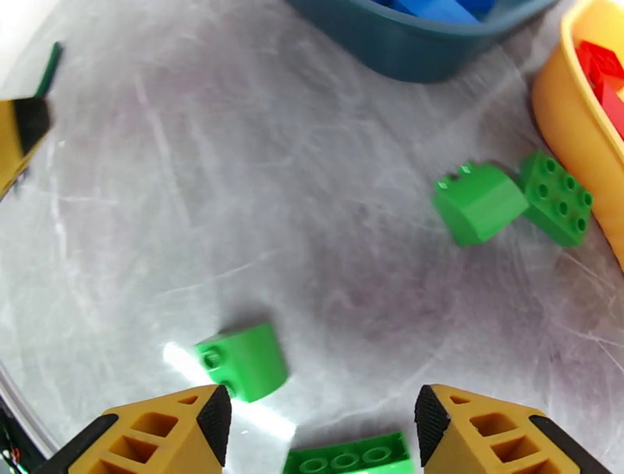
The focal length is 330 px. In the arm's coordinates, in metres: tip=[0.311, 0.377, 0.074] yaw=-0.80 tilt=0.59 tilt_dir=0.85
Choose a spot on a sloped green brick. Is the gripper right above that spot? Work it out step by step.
Sloped green brick: pixel (242, 362)
Going straight down, the gripper lands at: (332, 354)
Offset right in the image: about -0.038 m
Offset up in the image: about 0.002 m
Image right, in the arm's axes = (cos(yaw), sin(yaw)) = (cos(-0.80), sin(-0.80)) = (0.697, -0.717)
Image up, in the arm's axes = (-sin(yaw), cos(yaw)) = (0.717, 0.697)
Move = offset right * image right + offset up * image up = -0.038 * (0.697, -0.717) + 0.002 * (0.717, 0.697) = (-0.025, 0.029) m
Goal = tip + move = (0.311, 0.377) + (-0.025, 0.029) = (0.286, 0.406) m
Length of the move = sqrt((-0.025)^2 + 0.029^2) = 0.038 m
Lined up (within 0.02 m)? 0.038 >= 0.02, so no
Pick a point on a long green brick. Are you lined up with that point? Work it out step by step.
Long green brick: pixel (351, 461)
Going straight down, the gripper lands at: (332, 354)
Offset right in the image: about 0.009 m
Offset up in the image: about -0.056 m
Image right, in the arm's axes = (cos(yaw), sin(yaw)) = (cos(-0.80), sin(-0.80)) = (0.697, -0.717)
Image up, in the arm's axes = (-sin(yaw), cos(yaw)) = (0.717, 0.697)
Move = offset right * image right + offset up * image up = 0.009 * (0.697, -0.717) + (-0.056) * (0.717, 0.697) = (-0.034, -0.045) m
Goal = tip + move = (0.311, 0.377) + (-0.034, -0.045) = (0.277, 0.332) m
Length of the move = sqrt((-0.034)^2 + (-0.045)^2) = 0.056 m
Lined up (within 0.02 m)? 0.056 >= 0.02, so no
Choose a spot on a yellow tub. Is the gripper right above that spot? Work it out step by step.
Yellow tub: pixel (565, 125)
Going straight down, the gripper lands at: (332, 354)
Offset right in the image: about 0.124 m
Offset up in the image: about 0.111 m
Image right, in the arm's axes = (cos(yaw), sin(yaw)) = (cos(-0.80), sin(-0.80)) = (0.697, -0.717)
Image up, in the arm's axes = (-sin(yaw), cos(yaw)) = (0.717, 0.697)
Move = offset right * image right + offset up * image up = 0.124 * (0.697, -0.717) + 0.111 * (0.717, 0.697) = (0.166, -0.012) m
Goal = tip + move = (0.311, 0.377) + (0.166, -0.012) = (0.477, 0.365) m
Length of the move = sqrt(0.166^2 + (-0.012)^2) = 0.166 m
Lined up (within 0.02 m)? 0.166 >= 0.02, so no
